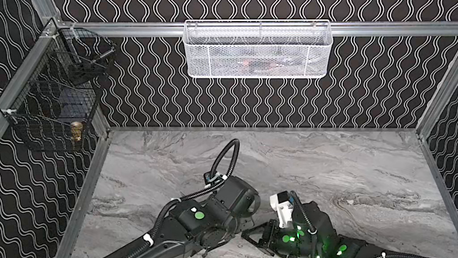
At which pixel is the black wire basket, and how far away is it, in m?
(53, 108), 0.948 m
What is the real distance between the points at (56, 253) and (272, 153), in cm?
73.0
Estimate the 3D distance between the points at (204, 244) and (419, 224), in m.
0.728
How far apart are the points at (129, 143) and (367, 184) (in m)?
0.824
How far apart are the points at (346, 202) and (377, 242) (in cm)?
14.5
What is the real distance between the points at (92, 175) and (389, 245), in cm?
97.8
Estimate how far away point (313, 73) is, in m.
0.928
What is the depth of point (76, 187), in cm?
108.6
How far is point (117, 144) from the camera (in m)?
1.181
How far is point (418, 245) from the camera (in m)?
0.947
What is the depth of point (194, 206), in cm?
57.0
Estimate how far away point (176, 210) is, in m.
0.556
